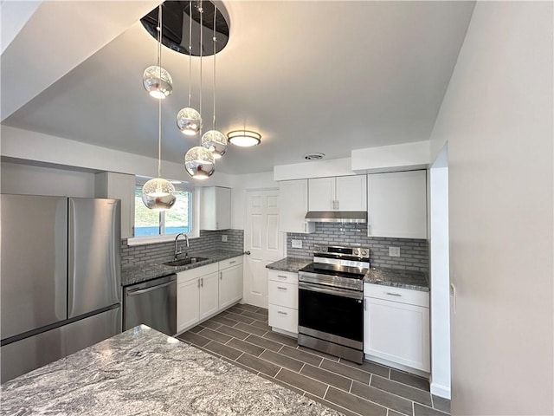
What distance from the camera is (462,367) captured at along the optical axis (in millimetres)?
1035

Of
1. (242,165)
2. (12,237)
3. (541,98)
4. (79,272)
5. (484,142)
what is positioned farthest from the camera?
(242,165)

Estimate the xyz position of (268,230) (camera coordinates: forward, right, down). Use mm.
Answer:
(3982, -145, 404)

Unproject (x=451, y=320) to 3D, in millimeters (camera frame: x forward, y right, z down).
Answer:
(1280, 987, 634)

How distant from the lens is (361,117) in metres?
1.76

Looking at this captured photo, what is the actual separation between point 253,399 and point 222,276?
2976 mm

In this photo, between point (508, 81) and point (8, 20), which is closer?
point (508, 81)

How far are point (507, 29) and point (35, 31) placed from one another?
4.55 feet

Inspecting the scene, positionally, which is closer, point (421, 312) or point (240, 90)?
point (240, 90)

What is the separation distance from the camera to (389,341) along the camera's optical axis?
2.37 metres

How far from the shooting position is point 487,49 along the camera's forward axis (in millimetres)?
725

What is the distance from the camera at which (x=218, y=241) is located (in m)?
4.45

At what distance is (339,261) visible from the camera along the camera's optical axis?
10.5 feet

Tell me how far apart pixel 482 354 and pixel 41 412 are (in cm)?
160

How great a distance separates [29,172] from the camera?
7.53 feet

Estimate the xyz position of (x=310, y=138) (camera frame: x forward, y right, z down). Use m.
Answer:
(2.23, 0.33, -0.69)

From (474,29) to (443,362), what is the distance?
2.51 m

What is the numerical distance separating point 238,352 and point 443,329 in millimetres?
2147

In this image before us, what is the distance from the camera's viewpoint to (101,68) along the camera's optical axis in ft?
3.78

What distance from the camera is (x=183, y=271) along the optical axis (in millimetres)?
3053

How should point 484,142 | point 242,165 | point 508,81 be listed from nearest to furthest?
point 508,81
point 484,142
point 242,165

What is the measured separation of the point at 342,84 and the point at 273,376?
262 cm

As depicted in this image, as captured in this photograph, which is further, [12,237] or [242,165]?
[242,165]
